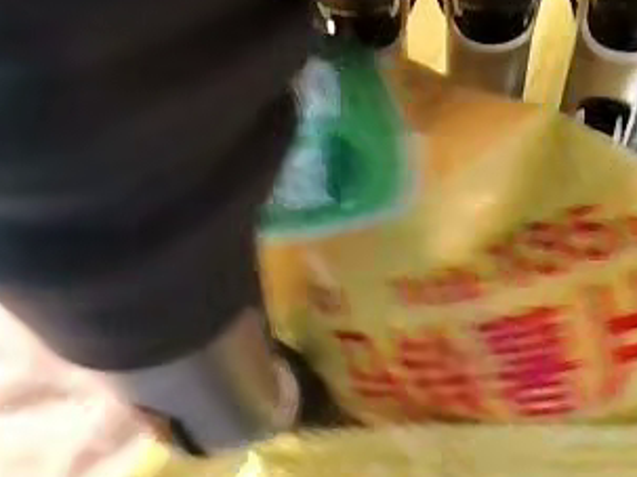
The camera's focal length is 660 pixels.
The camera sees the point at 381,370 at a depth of 11.1 centimetres.
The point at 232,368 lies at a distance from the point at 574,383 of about 5.8 centimetres.
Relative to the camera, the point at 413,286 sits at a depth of 10.8 centimetres.
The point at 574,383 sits 10.5 centimetres from the camera.
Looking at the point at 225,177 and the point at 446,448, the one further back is the point at 446,448.
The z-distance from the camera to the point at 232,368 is 8.3 centimetres.
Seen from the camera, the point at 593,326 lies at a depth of 10.5 centimetres.
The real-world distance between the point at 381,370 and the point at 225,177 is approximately 5.5 centimetres.
